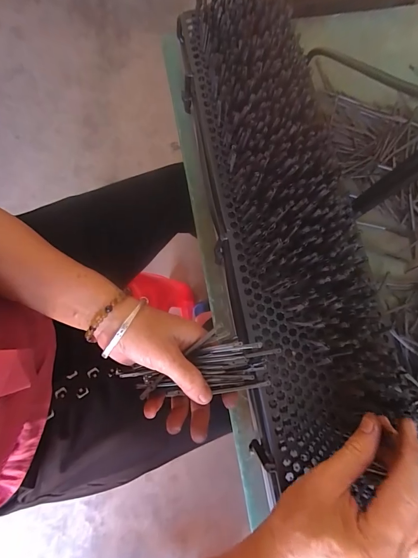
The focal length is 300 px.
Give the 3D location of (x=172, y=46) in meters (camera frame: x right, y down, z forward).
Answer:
(-0.053, -0.344, 0.419)

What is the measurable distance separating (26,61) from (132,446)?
5.269 feet

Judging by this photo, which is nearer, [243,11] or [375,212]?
[243,11]

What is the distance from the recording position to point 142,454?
15.90 inches

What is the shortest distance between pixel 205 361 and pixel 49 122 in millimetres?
1166

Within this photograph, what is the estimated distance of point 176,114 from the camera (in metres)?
0.455

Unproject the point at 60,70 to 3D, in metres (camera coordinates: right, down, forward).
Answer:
(-0.622, -0.888, 1.220)

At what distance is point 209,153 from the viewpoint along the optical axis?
13.16 inches

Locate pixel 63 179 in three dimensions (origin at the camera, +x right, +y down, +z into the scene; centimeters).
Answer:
(-51.8, -36.5, 106.9)

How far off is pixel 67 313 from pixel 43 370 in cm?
10.8

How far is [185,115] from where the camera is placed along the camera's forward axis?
44.2 cm

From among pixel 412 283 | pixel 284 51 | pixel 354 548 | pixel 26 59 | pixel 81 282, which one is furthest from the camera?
pixel 26 59

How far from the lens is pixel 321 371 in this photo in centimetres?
29.8

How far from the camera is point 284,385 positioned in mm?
291

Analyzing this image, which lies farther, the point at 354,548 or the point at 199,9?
the point at 199,9

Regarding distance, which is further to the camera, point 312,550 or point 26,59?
point 26,59

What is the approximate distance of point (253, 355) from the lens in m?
0.290

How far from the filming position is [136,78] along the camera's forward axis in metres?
1.072

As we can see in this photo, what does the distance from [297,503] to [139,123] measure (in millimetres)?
1170

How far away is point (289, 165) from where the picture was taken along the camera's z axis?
297 mm

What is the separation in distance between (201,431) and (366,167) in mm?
397

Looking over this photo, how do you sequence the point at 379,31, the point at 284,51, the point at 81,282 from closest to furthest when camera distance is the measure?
the point at 81,282 → the point at 284,51 → the point at 379,31

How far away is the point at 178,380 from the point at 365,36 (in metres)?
0.586
